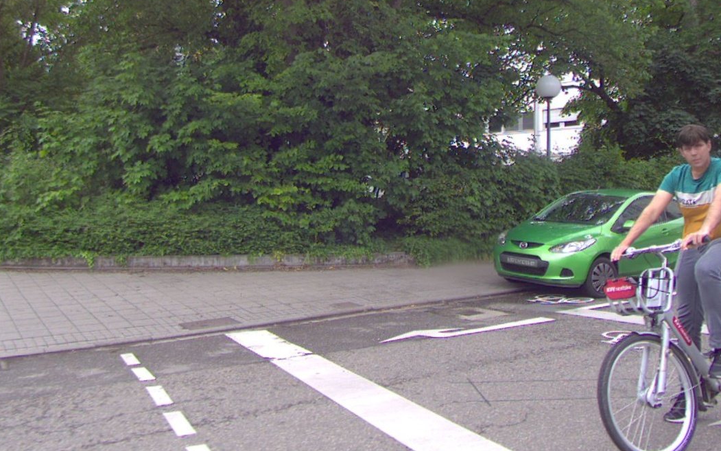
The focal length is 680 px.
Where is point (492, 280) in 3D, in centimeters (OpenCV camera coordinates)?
(194, 77, 1049)

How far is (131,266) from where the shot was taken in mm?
10182

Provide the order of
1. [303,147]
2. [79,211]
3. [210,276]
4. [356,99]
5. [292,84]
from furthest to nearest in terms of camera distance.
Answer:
[356,99] → [303,147] → [292,84] → [79,211] → [210,276]

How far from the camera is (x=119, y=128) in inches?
470

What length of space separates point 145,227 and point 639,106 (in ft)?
50.1

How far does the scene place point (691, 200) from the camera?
4283 mm

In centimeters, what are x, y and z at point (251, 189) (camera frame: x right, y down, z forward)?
(-192, -60, 1168)

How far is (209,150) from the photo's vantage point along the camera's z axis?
1151cm

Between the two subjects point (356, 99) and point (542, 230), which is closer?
point (542, 230)

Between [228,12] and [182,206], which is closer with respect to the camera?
[182,206]

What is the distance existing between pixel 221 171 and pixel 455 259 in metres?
4.42

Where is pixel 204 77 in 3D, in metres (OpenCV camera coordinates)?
(-3.17, -2.86, 13.28)

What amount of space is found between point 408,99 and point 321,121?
5.26 feet

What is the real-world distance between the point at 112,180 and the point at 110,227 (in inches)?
34.2

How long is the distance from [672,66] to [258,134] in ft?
46.1

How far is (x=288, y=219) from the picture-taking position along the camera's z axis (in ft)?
39.5

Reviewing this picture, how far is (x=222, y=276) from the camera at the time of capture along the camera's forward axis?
9664 mm

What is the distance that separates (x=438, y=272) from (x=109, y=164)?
6461mm

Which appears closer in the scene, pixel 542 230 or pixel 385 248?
pixel 542 230

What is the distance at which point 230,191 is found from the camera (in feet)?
40.0

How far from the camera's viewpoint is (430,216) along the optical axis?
42.8 ft

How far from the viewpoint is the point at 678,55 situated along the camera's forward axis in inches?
792

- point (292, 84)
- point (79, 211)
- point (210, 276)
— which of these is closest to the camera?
point (210, 276)
